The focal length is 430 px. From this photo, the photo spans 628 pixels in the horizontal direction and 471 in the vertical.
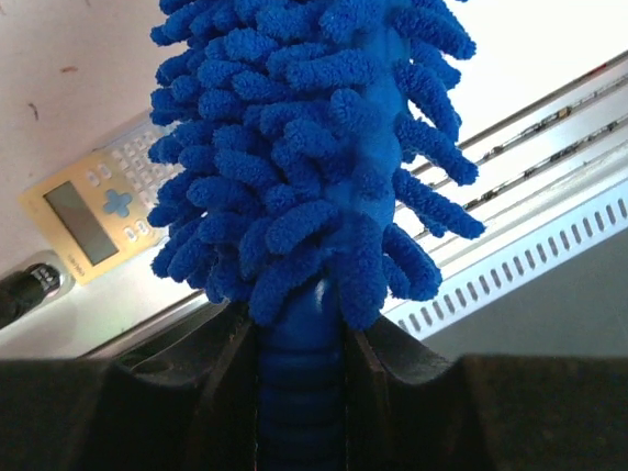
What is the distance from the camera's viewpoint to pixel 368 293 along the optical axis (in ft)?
0.319

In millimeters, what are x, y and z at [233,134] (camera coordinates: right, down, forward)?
(-20, -25, 107)

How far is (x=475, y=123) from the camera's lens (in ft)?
1.096

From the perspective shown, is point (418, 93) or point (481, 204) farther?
point (481, 204)

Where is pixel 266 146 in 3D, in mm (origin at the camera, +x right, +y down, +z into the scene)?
(-12, -22, 108)

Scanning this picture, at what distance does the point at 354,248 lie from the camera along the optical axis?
0.102 metres

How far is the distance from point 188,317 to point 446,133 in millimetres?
272

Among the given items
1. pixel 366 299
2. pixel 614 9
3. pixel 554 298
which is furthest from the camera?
pixel 554 298

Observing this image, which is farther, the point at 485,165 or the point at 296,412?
the point at 485,165

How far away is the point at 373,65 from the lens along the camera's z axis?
0.101 metres

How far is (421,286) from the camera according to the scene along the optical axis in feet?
0.360

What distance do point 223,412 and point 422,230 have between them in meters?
0.296

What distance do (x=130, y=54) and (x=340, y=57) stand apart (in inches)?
9.93

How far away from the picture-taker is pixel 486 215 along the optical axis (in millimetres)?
353

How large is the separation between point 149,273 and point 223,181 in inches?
9.81

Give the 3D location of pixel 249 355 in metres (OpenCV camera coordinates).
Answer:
(-0.015, 0.027, 0.099)

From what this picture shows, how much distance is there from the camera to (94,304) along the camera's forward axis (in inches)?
13.02

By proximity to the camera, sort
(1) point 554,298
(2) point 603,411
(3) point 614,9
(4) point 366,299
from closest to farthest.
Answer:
(2) point 603,411
(4) point 366,299
(3) point 614,9
(1) point 554,298

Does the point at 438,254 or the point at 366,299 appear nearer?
the point at 366,299

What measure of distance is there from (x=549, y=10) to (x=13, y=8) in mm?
379

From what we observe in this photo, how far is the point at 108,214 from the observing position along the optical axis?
11.90 inches

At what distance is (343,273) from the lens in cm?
10.1
